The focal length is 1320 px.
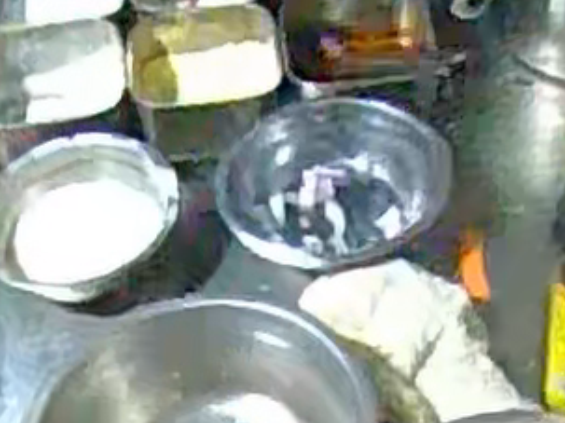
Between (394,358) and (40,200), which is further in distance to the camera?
(40,200)

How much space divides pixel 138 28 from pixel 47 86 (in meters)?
0.089

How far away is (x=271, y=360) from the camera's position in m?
0.768

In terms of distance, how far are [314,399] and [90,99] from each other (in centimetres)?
37.6

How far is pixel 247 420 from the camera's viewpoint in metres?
0.775

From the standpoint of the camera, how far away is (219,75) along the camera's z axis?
102.6cm

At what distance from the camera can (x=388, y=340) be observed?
790 mm

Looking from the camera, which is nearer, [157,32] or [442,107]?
[442,107]

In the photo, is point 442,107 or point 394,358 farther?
point 442,107

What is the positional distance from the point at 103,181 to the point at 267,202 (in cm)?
11.2

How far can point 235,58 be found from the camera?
3.334ft

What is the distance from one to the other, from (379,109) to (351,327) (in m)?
0.182

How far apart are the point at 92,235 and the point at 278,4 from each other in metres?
0.231

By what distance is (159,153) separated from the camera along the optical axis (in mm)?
893

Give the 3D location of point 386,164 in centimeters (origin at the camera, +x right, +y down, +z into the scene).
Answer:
(7.1, -3.2, 89.6)

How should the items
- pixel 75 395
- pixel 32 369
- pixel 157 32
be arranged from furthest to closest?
1. pixel 157 32
2. pixel 32 369
3. pixel 75 395

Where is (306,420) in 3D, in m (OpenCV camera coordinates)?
(0.014, 0.121, 0.768)

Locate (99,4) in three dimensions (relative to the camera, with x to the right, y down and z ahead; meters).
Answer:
(-0.151, -0.171, 1.093)

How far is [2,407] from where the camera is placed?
872 mm

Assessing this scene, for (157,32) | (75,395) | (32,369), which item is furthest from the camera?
(157,32)

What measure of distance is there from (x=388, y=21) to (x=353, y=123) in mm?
192

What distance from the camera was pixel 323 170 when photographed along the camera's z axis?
2.957 ft

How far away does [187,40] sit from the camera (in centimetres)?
101.2
